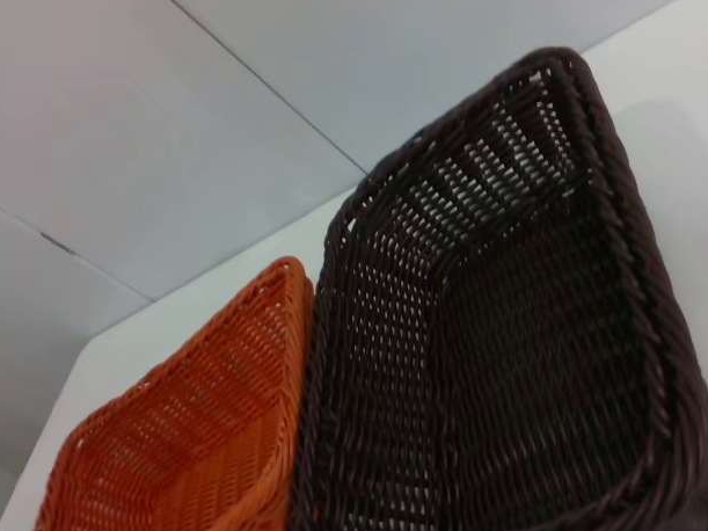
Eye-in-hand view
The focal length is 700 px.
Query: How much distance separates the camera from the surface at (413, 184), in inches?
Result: about 18.5in
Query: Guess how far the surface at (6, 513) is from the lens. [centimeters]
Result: about 88.5cm
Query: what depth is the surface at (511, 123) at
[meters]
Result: about 0.435m
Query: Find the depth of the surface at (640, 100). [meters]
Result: about 0.484m
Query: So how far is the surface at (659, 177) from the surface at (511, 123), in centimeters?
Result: about 9.5cm
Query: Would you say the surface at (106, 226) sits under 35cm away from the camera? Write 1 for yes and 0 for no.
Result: 0
